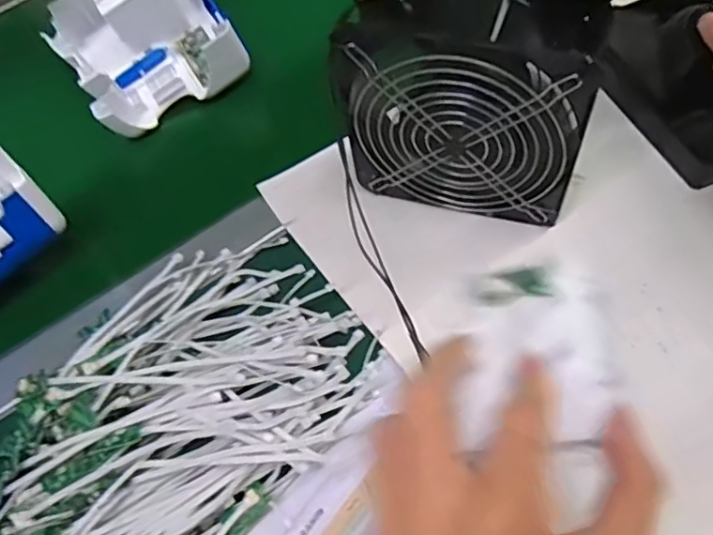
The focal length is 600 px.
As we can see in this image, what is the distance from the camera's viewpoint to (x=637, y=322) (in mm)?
387

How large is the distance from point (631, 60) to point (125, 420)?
17.32 inches

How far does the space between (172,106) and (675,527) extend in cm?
50.7

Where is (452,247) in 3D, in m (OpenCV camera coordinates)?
(0.073, -0.014, 0.450)

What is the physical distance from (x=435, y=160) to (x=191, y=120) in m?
0.25

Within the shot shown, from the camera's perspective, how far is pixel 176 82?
1.782 ft

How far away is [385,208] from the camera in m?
0.46

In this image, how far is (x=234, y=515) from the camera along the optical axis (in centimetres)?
33.6

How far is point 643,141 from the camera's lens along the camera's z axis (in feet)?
1.50

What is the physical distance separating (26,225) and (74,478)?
0.600ft

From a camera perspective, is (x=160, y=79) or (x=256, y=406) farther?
(x=160, y=79)

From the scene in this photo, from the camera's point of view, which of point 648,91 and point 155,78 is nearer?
point 648,91

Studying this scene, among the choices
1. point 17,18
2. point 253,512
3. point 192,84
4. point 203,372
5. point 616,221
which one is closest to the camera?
point 253,512

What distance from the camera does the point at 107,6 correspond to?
53.9 centimetres

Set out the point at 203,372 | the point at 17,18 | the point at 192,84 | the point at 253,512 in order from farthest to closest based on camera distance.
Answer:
1. the point at 17,18
2. the point at 192,84
3. the point at 203,372
4. the point at 253,512

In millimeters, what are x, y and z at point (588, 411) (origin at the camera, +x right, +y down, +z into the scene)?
(88, 55, 219)

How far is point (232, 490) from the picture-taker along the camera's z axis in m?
0.34

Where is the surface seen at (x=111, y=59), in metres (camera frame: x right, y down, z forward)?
(-0.236, -0.198, 0.601)

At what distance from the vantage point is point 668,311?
0.39 metres

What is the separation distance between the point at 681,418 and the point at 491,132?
0.22 metres

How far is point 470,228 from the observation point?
0.45 m

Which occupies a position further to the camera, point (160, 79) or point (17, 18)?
point (17, 18)

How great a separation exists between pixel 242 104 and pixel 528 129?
306 mm
